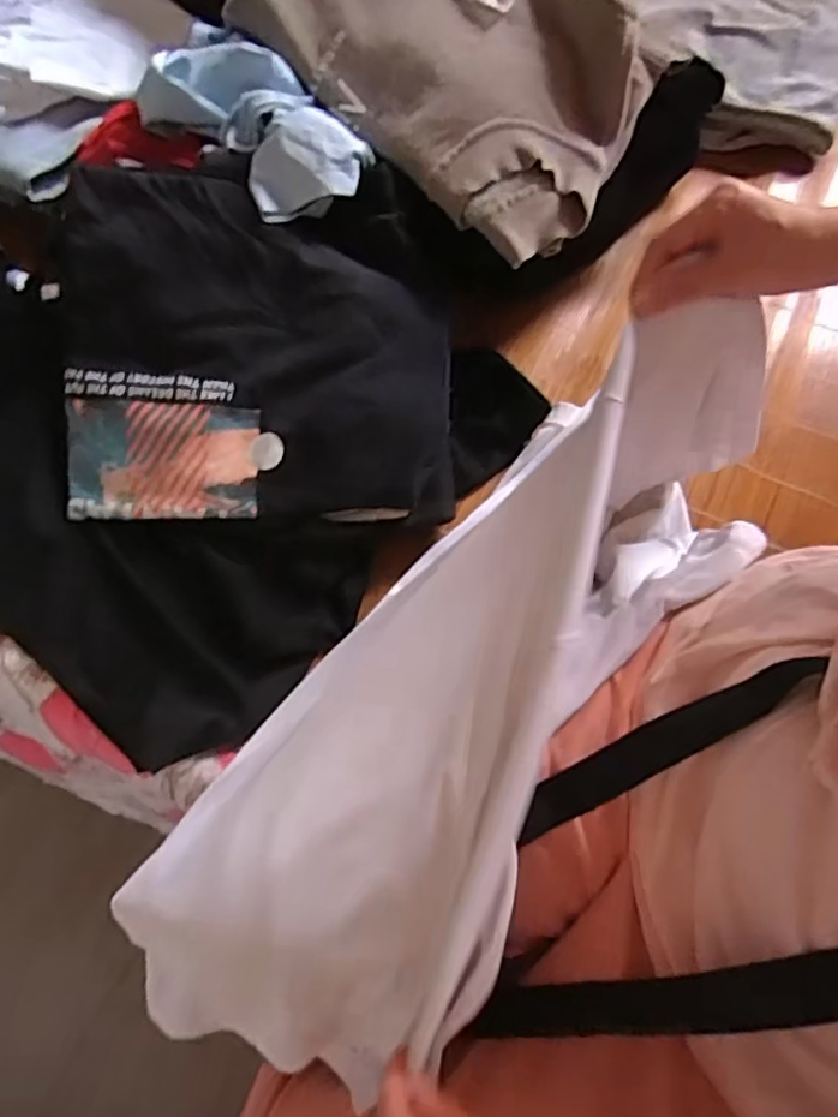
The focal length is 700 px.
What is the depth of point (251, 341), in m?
0.513
